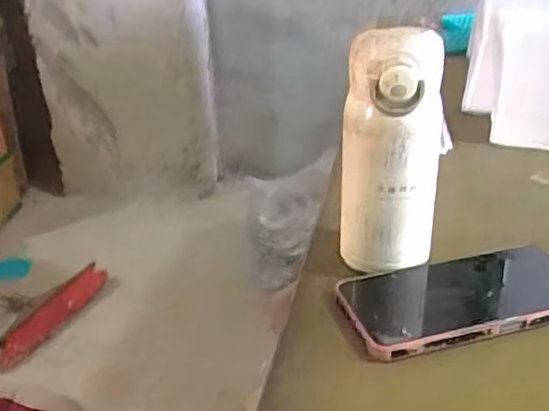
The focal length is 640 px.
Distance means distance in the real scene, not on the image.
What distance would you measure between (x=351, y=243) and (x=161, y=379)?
1.07 metres

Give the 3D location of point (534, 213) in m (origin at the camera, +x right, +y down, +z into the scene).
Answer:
(0.227, 0.007, 0.558)

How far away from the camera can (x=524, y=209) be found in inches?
22.16

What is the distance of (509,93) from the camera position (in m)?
0.64

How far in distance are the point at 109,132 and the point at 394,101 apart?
1.68 metres

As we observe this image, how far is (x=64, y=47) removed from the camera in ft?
6.58

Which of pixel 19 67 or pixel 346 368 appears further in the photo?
pixel 19 67

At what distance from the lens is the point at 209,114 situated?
2012mm

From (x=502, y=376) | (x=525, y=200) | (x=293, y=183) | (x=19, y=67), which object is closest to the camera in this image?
(x=502, y=376)

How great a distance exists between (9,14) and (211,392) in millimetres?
1299

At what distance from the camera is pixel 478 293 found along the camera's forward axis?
434 mm

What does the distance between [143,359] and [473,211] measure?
109.8cm

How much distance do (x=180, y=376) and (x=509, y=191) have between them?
100.8 centimetres

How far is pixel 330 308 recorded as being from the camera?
44.1cm

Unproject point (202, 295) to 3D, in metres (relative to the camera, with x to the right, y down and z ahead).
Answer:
(-0.181, 0.229, 1.632)

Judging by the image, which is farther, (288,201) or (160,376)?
(288,201)

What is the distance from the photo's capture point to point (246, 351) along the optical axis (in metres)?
1.42

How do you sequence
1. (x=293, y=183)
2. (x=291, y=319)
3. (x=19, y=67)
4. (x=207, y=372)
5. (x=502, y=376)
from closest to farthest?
1. (x=502, y=376)
2. (x=291, y=319)
3. (x=207, y=372)
4. (x=293, y=183)
5. (x=19, y=67)

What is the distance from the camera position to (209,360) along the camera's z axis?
1.45m

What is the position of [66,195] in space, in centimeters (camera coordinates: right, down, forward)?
(-67.5, -3.3, 210.0)

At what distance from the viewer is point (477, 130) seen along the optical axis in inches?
28.38

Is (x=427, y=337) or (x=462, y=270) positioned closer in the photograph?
(x=427, y=337)

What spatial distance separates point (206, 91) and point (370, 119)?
1.61 m
